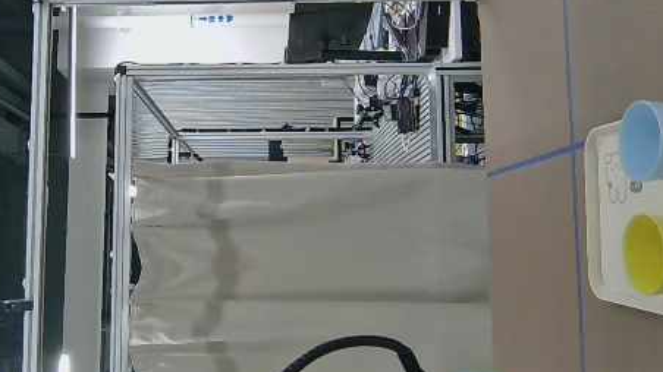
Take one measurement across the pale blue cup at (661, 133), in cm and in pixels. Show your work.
Actual size ≈ 6.8 cm
Opposite edges: (661, 103), (661, 177)
Size in the image = 177 - 103 = 74 px
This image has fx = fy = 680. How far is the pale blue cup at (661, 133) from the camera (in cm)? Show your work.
Distance = focal length * actual size / size in the image = 680 * 6.8 / 74 = 62.5 cm
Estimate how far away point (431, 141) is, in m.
1.985
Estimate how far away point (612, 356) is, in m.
0.857
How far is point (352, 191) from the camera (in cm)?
192.5
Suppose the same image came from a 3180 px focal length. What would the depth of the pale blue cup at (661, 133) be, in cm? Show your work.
Distance = focal length * actual size / size in the image = 3180 * 6.8 / 74 = 292.2 cm
